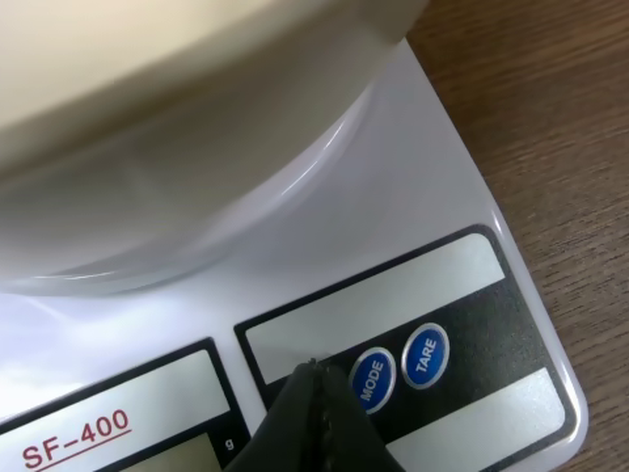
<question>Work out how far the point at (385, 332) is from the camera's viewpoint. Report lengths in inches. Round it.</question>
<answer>About 4 inches.</answer>
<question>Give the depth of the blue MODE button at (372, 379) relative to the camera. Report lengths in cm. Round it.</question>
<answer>Estimated at 10 centimeters.</answer>
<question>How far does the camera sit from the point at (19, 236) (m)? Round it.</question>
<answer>I'd estimate 0.10 meters.</answer>
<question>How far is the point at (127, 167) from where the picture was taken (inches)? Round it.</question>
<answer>Estimated at 4 inches.</answer>
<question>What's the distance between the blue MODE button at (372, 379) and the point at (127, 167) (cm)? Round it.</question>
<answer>Around 8 centimeters, point to point.</answer>
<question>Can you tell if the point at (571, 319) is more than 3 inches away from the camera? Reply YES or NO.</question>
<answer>YES</answer>
